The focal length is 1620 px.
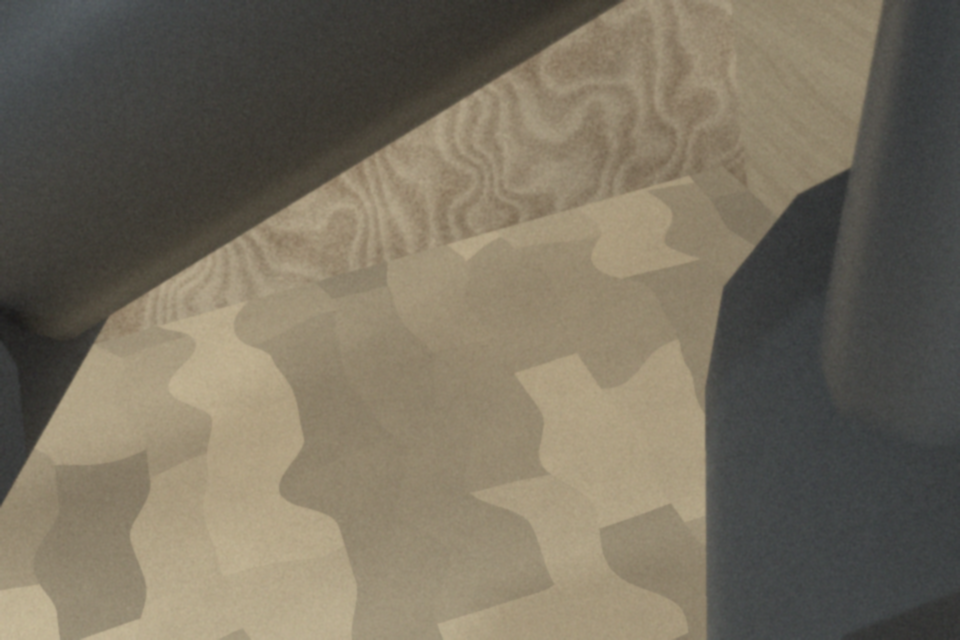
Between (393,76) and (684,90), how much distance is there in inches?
21.86

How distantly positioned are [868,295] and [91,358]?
0.58 metres

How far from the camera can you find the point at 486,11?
22.8 centimetres

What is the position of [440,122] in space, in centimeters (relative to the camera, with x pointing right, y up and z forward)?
(-1.8, 9.2, 75.4)

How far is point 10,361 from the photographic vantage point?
0.32 meters

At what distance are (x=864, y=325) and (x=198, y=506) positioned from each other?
0.46 metres

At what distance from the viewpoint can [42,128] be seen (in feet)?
0.88

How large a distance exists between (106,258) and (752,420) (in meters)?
0.12

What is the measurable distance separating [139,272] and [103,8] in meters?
0.07

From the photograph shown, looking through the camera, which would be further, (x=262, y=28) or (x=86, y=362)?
(x=86, y=362)

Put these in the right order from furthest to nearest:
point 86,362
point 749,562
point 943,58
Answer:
point 86,362 > point 749,562 > point 943,58

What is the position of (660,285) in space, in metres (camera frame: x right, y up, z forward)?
(0.080, 0.015, 0.720)

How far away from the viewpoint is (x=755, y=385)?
0.26 metres

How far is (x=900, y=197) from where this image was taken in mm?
202

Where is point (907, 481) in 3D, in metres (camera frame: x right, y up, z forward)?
(0.054, -0.020, 0.204)

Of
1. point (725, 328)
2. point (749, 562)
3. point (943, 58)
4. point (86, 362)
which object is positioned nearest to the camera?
point (943, 58)

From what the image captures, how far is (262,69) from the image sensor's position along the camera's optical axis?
242mm

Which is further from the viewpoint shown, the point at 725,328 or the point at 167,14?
the point at 725,328

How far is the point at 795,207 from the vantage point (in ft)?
0.92

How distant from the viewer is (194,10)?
0.779 feet

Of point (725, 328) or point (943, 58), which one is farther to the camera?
point (725, 328)

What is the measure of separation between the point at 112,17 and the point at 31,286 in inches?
3.01

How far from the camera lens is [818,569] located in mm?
204
